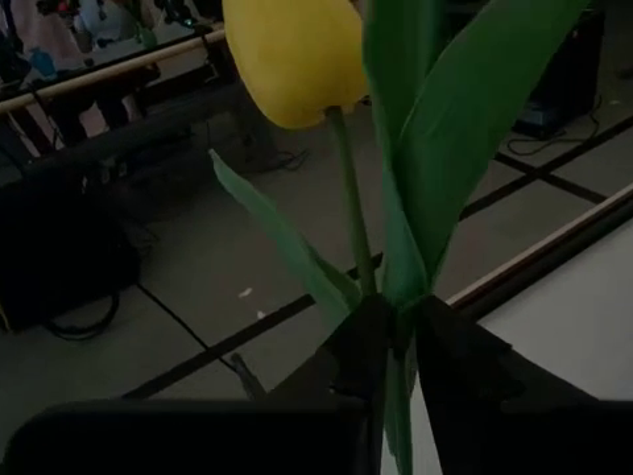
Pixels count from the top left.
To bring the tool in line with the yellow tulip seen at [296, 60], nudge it left.
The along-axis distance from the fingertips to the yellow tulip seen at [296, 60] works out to 2.3 cm.
